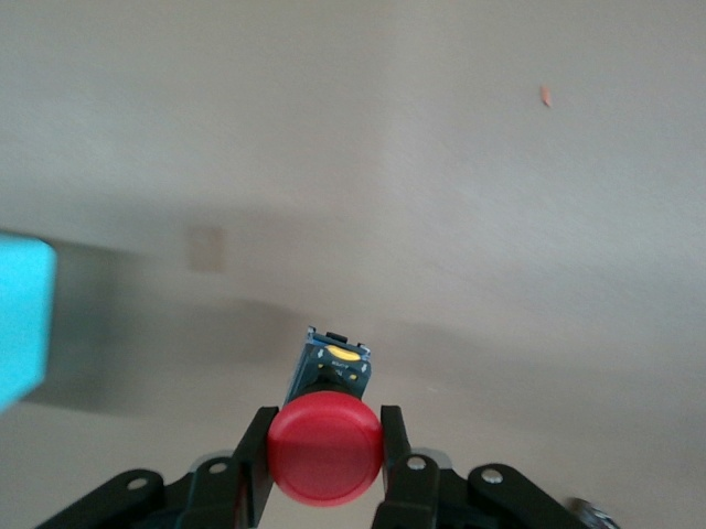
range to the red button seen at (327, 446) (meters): 0.133
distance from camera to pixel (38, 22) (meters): 0.249
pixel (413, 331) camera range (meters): 0.280
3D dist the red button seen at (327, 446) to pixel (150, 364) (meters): 0.192
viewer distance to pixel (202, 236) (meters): 0.268
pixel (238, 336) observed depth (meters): 0.277
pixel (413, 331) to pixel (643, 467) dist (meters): 0.192
